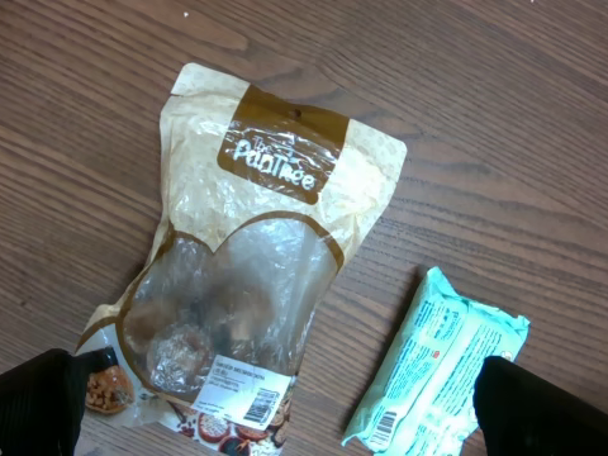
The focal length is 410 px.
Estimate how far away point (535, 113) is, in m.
0.286
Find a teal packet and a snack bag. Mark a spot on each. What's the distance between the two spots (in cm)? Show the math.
Teal packet: at (414, 419), depth ≈ 26.3 cm
Snack bag: at (281, 171), depth ≈ 25.3 cm
Offset across the image ≈ 17.9 cm
Depth offset = 26.3 - 25.3 = 1.0 cm
Total distance = √(offset across the image² + depth offset²) = √(17.9² + 1.0²) = 17.9 cm
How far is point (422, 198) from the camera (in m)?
0.281
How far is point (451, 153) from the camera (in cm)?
28.2
